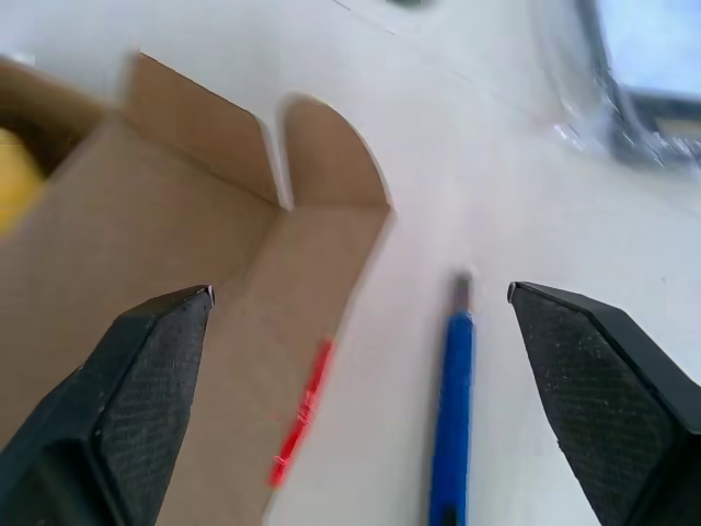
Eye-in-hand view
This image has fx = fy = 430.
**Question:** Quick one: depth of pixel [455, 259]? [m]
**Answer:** 0.236

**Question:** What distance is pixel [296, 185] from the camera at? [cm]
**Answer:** 20.6

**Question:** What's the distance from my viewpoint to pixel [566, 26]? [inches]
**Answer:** 12.6

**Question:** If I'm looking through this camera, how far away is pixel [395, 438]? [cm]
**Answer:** 19.5

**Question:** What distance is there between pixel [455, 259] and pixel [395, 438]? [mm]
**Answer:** 99

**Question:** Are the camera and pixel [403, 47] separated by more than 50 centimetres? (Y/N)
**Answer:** N

